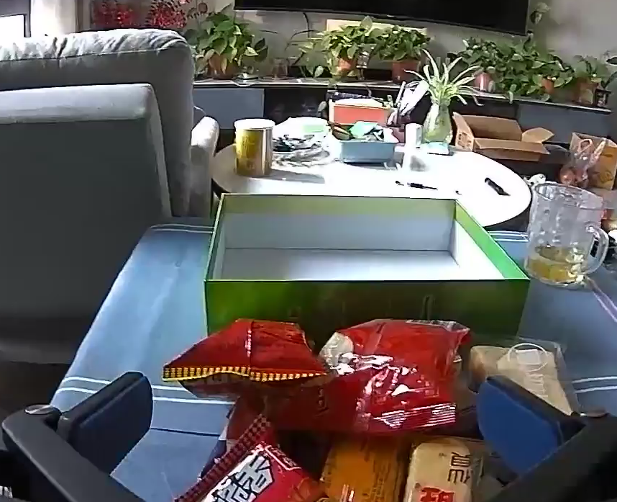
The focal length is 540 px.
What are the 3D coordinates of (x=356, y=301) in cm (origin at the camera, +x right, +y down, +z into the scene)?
(3.9, 4.1, 43.6)

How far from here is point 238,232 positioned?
0.618m

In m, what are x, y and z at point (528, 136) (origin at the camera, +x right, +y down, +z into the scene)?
(1.149, -0.598, 2.614)

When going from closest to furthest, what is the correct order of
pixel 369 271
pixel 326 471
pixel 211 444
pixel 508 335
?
pixel 326 471, pixel 211 444, pixel 508 335, pixel 369 271

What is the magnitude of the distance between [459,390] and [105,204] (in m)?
0.582

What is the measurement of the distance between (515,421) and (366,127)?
134.7cm

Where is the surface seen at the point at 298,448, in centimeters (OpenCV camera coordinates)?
(-0.7, 12.7, 33.2)

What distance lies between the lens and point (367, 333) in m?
0.366

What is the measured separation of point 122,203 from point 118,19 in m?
2.005

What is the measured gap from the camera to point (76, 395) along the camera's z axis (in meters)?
0.382

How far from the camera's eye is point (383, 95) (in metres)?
2.572

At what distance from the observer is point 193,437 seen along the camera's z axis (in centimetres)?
35.5

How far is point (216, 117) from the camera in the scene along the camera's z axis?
2546 mm

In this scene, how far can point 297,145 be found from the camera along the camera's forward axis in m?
1.342

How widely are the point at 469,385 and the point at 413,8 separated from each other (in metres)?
2.670

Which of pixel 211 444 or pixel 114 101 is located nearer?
pixel 211 444

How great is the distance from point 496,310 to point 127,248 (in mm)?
593

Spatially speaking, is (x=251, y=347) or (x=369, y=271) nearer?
(x=251, y=347)

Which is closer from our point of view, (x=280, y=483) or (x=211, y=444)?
(x=280, y=483)

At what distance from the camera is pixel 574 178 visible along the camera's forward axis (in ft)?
8.730

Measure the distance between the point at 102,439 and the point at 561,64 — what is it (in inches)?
122.85

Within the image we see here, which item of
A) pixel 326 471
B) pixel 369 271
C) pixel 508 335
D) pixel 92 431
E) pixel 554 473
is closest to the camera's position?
pixel 554 473

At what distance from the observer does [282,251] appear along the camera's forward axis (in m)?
0.628
